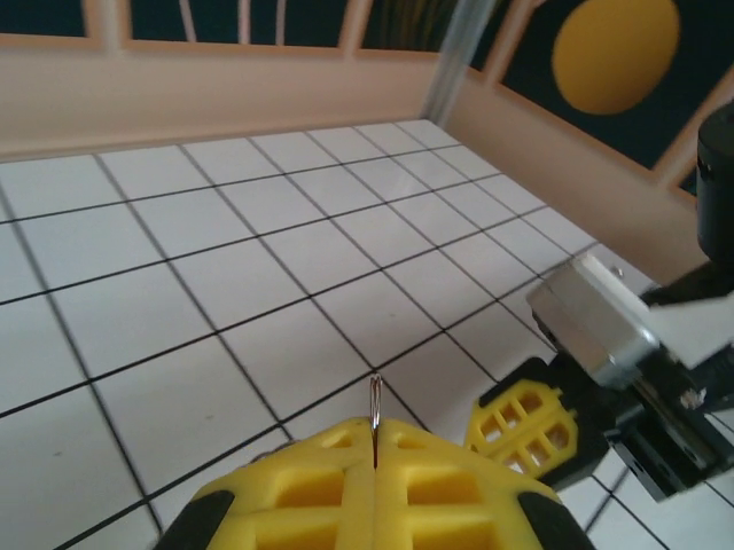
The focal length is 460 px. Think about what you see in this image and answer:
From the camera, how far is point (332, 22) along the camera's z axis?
0.67 meters

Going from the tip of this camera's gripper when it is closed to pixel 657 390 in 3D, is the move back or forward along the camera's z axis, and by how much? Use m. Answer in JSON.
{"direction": "forward", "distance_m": 0.060}

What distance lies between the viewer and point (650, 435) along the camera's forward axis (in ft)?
0.68

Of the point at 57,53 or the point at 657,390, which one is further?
the point at 57,53

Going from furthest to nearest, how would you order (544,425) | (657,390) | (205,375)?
(205,375)
(544,425)
(657,390)

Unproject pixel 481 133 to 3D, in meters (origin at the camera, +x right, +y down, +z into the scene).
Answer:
(0.227, -0.282, 0.884)

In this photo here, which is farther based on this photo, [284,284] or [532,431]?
[284,284]

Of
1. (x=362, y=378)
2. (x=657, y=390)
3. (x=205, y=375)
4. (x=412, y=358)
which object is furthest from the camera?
(x=412, y=358)

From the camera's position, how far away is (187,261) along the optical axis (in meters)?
0.44

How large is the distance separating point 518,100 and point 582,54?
0.404 ft

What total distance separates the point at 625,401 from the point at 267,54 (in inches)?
24.63

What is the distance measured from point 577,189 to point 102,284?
0.72 m

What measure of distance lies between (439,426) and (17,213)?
0.44 metres

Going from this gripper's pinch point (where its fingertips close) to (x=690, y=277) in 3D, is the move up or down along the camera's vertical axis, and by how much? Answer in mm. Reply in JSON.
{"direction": "up", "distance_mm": 34}

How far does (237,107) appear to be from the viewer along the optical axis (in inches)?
25.85

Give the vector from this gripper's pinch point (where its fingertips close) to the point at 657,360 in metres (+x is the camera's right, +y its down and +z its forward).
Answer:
(0.093, -0.008, 0.050)

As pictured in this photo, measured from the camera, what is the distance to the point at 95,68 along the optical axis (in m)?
0.51

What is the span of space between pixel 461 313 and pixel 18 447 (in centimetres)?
39.4

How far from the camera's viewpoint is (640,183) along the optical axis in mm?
707

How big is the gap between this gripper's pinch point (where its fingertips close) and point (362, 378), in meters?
0.31

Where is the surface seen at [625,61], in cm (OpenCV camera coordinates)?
(39.5, -32.8, 68.0)

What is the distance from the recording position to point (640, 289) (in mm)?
649

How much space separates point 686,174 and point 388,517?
2.582 ft

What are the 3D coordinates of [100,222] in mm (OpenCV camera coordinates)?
(-262, -54, 445)

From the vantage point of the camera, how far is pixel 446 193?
0.69 meters

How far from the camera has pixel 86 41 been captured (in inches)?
19.15

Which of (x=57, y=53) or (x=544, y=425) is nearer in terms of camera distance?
(x=544, y=425)
